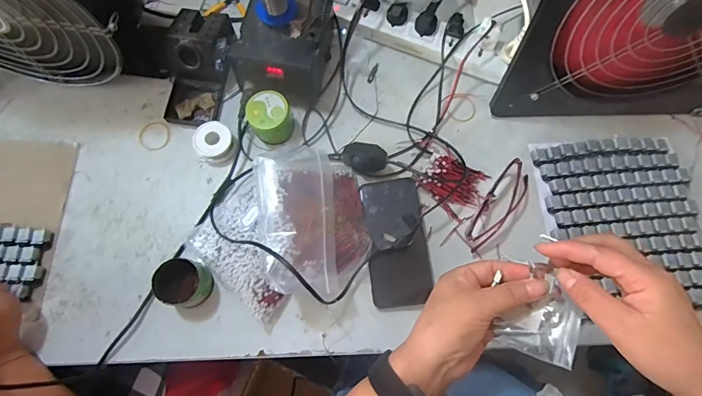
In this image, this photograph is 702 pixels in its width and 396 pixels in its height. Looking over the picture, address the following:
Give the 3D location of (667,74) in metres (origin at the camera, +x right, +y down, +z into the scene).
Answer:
(0.412, -0.160, 0.519)

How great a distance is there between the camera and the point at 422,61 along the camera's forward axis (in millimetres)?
620

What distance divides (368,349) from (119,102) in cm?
50.7

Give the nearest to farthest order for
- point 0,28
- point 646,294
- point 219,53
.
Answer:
point 646,294 < point 0,28 < point 219,53

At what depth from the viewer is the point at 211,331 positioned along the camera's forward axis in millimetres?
506

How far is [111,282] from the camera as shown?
1.717 feet

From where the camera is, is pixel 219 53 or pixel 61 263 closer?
pixel 61 263

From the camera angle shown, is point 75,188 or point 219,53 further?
point 219,53

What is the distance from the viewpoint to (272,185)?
0.464 meters

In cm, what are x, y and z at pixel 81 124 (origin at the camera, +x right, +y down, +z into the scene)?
(-39.6, -10.8, 58.8)

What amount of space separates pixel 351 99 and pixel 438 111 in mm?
130

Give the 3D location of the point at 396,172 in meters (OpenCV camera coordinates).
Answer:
(0.064, -0.035, 0.565)

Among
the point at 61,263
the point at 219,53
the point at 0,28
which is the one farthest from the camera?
the point at 219,53

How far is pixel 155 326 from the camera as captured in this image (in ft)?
1.657

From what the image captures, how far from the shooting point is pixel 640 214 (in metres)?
0.539

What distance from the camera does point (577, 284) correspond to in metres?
0.304

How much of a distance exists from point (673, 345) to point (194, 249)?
0.482 meters

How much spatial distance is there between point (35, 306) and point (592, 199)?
2.456ft

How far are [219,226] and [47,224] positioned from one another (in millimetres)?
247

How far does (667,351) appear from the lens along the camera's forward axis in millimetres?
262

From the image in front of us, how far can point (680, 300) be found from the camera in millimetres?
270

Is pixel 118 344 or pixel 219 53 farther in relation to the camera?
pixel 219 53

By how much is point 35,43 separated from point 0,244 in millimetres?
263
